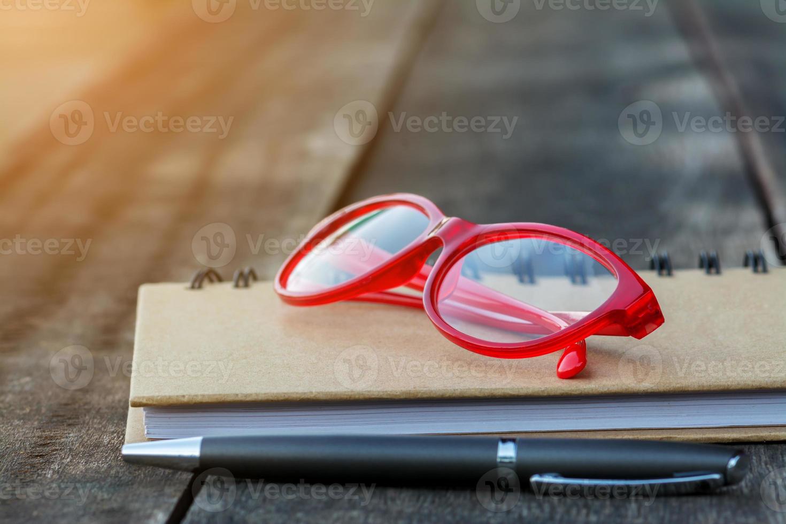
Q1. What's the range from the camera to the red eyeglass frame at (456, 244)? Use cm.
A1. roughly 30.7 centimeters

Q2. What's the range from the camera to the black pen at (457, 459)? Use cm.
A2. roughly 24.7 centimeters

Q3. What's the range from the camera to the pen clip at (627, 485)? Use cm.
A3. roughly 24.4 centimeters

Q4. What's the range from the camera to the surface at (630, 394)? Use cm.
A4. roughly 26.2 centimeters

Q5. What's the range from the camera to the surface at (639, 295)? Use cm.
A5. roughly 27.3 centimeters

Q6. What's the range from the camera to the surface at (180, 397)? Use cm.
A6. roughly 26.2 centimeters

